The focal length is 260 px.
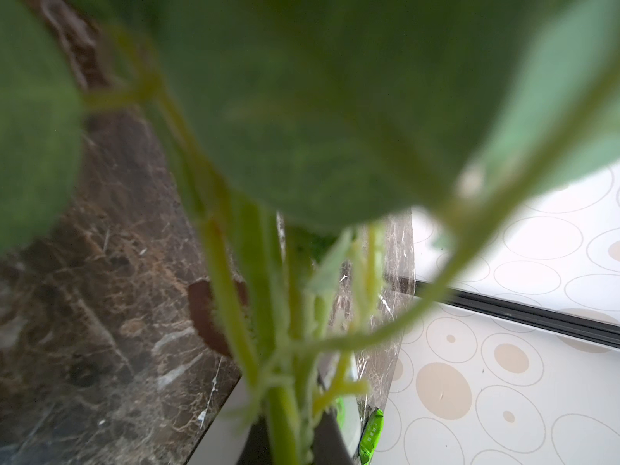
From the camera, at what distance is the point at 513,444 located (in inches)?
19.79

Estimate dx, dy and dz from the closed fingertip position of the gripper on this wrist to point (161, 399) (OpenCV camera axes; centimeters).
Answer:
(-5.9, 1.9, 1.6)

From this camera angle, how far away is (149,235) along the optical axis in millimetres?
99

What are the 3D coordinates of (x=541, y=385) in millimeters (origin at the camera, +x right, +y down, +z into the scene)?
(452, 282, 547)

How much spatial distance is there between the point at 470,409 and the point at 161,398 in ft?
2.109

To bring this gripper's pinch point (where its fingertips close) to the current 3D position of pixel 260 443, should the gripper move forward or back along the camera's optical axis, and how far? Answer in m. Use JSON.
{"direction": "back", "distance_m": 0.034}

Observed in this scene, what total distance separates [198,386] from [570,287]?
0.696m

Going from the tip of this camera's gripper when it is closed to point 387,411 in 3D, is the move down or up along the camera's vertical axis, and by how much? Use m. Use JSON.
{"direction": "down", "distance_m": 0.315}

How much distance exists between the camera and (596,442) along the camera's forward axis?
1.577 ft

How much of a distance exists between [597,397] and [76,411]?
2.550ft

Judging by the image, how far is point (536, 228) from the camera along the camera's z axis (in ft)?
1.617

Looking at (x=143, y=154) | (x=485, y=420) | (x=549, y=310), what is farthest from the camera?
(x=549, y=310)

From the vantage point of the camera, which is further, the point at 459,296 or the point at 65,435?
the point at 459,296

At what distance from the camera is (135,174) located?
92 mm

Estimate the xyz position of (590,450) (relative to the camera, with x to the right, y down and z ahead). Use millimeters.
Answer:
(470, 344, 476)

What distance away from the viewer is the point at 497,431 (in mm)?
519

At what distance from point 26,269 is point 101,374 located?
0.044 meters

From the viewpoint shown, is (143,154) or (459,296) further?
(459,296)

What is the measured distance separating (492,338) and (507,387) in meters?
0.094

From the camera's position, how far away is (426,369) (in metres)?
0.615

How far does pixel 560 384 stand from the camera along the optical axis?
543 mm

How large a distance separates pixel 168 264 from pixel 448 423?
0.651 m

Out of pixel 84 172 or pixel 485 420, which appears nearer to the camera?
pixel 84 172

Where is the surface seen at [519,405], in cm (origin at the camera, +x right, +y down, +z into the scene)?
(40.4, 31.3, 53.7)

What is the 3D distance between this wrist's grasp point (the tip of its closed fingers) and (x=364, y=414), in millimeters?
376

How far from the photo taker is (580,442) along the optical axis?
0.485m

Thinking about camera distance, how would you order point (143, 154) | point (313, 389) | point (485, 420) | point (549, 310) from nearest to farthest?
point (313, 389)
point (143, 154)
point (485, 420)
point (549, 310)
